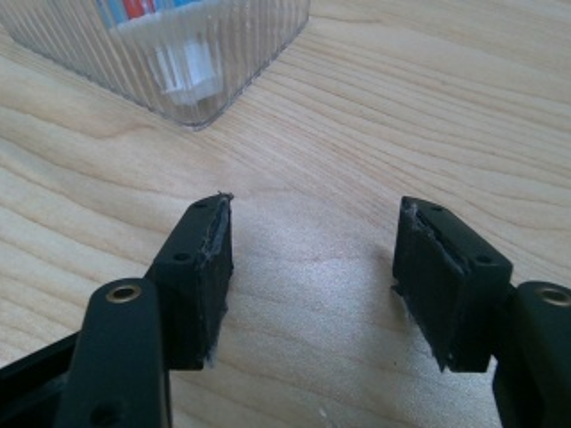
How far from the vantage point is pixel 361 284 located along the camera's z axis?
0.107 meters

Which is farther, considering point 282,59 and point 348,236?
point 282,59

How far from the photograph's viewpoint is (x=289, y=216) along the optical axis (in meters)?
0.118

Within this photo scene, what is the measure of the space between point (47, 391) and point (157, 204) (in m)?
0.068

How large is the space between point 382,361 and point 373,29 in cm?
13.3

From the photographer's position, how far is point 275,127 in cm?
13.5

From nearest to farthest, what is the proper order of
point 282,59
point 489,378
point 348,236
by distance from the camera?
point 489,378 < point 348,236 < point 282,59

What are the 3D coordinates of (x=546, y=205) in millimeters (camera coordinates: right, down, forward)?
(82, -3, 121)

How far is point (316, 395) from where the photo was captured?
9.3 centimetres

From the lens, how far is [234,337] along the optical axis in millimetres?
100

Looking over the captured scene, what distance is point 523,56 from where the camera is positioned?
15.6 cm

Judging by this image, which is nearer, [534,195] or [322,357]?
[322,357]

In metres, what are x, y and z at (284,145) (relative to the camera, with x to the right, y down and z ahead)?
(0.000, -0.023, 0.131)

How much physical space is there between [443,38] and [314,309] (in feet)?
0.419

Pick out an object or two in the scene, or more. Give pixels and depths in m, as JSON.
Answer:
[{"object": "ribbed holder", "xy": [218, 61], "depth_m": 0.118}]

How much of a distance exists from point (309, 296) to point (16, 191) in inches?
3.83

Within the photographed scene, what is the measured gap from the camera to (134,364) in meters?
0.049

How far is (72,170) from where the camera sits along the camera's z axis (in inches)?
4.94
